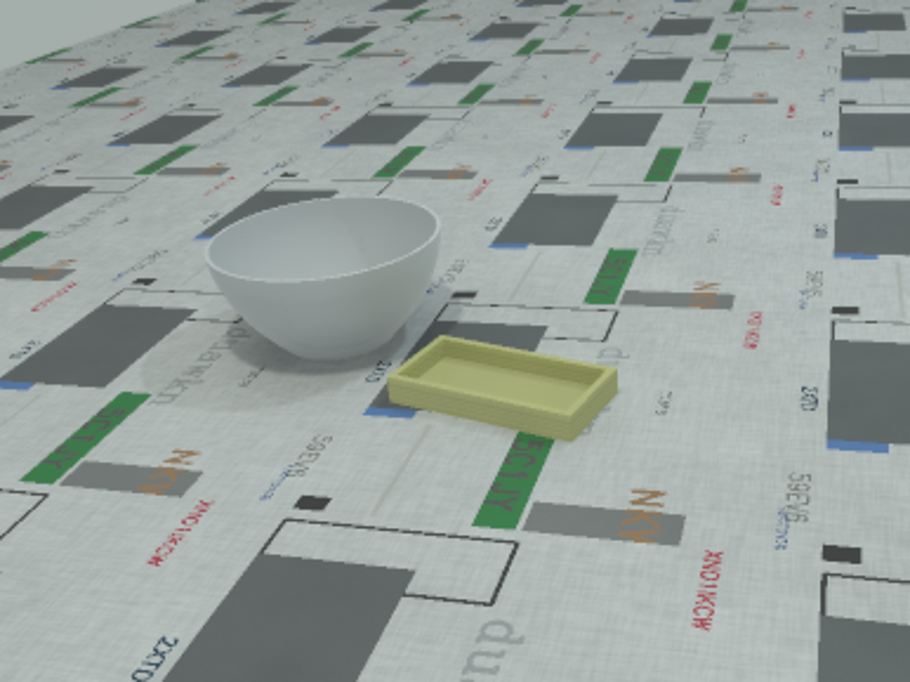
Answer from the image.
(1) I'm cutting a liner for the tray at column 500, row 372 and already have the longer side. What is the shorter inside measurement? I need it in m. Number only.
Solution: 0.033
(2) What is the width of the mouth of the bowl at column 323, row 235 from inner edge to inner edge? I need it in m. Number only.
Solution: 0.094
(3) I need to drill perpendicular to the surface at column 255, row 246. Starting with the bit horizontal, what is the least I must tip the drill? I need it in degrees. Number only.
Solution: 18
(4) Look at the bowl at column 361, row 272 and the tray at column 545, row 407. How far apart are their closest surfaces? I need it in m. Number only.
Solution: 0.018
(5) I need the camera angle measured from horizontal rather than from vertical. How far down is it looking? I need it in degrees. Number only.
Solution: 26
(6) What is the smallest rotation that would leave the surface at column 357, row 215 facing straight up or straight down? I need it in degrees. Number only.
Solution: 78
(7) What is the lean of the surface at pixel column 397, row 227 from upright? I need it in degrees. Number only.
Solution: 17
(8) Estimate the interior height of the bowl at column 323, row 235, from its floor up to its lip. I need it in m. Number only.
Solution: 0.043
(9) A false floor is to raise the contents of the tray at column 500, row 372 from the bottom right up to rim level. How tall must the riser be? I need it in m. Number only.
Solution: 0.008
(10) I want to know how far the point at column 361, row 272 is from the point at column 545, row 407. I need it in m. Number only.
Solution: 0.090
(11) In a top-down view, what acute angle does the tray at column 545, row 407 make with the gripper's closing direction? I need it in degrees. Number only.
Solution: 31
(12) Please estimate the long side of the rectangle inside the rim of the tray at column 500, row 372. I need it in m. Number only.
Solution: 0.072
